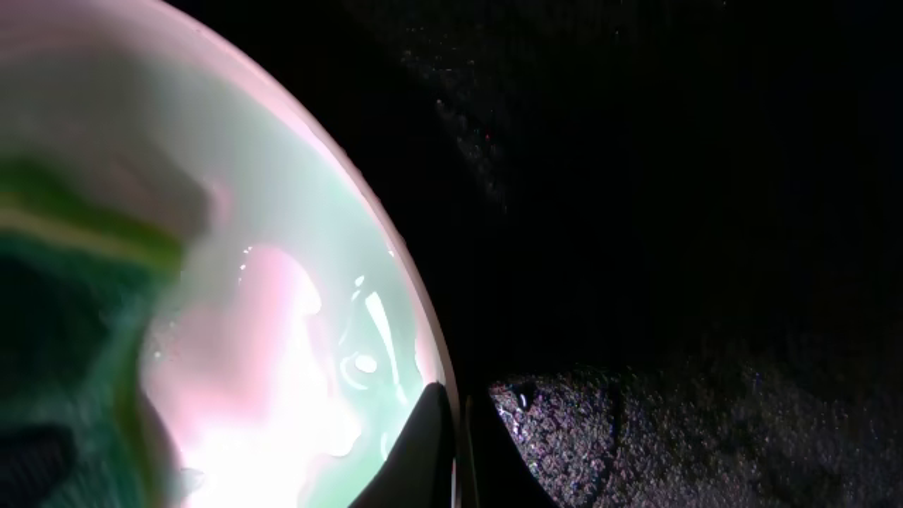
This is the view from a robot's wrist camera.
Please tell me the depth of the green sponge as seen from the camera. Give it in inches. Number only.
4.6
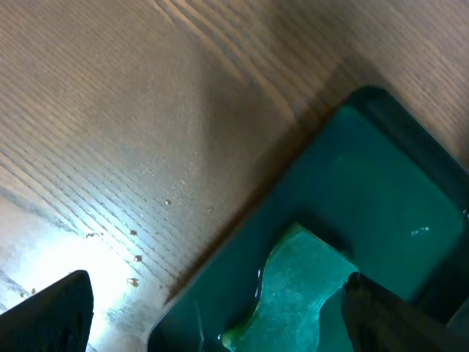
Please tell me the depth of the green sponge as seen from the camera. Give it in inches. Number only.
10.0
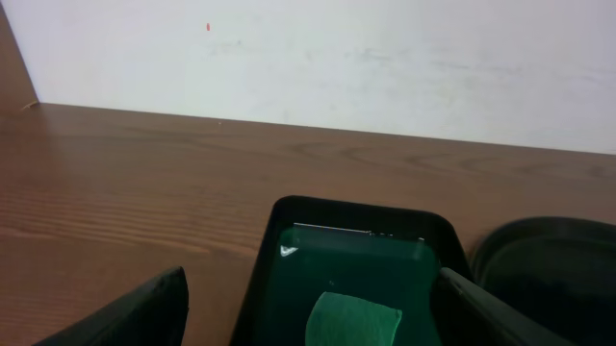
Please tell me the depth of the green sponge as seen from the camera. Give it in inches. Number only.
9.2
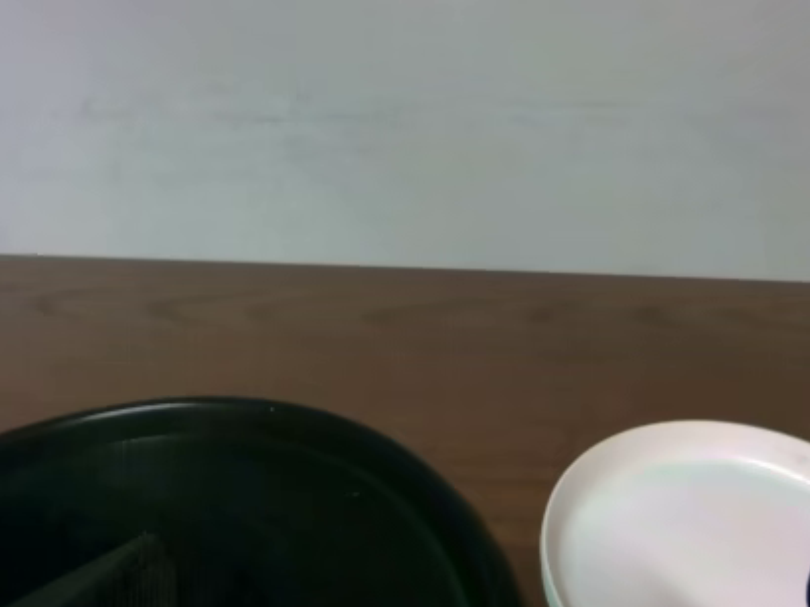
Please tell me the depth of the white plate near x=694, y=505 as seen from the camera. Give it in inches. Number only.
13.1
